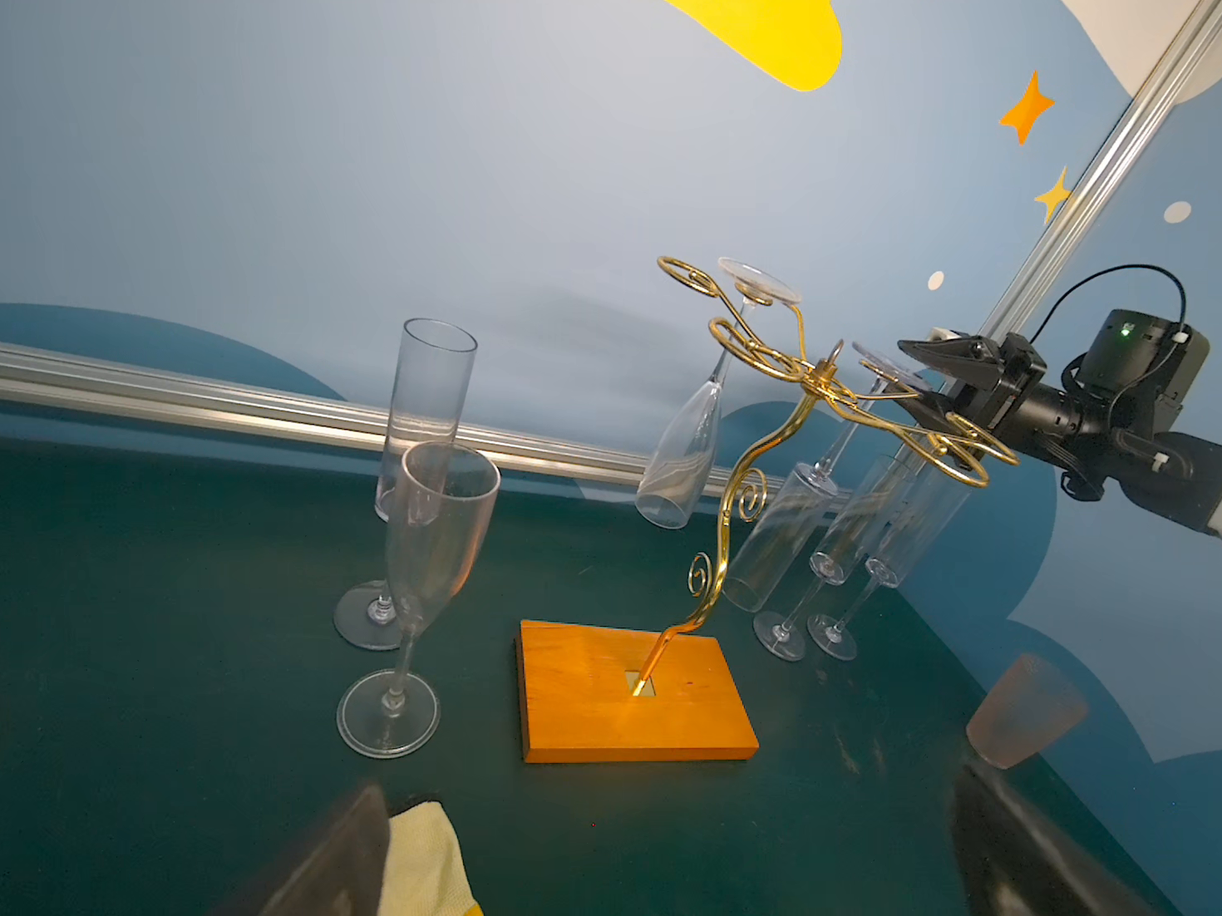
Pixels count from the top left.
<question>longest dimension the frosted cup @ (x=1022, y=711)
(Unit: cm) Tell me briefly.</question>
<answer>I make the frosted cup @ (x=1022, y=711) about 12.8 cm.</answer>
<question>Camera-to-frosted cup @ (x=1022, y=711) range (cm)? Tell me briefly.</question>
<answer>Somewhere near 60.8 cm.</answer>
